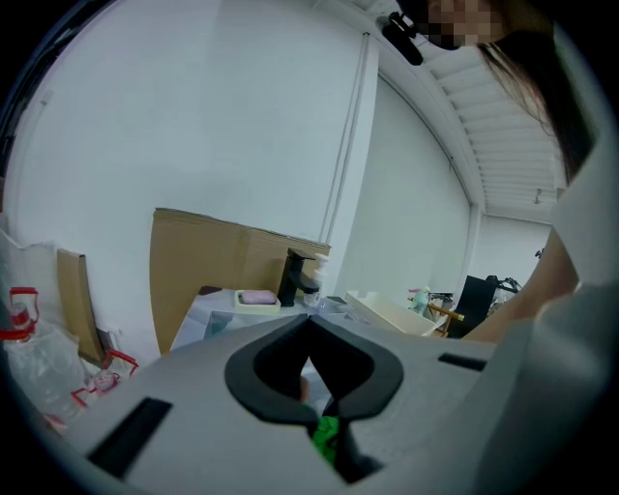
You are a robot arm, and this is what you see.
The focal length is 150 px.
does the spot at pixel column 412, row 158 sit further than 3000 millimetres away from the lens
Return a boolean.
False

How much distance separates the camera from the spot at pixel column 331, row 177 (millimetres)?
552

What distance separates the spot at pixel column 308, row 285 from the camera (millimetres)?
316

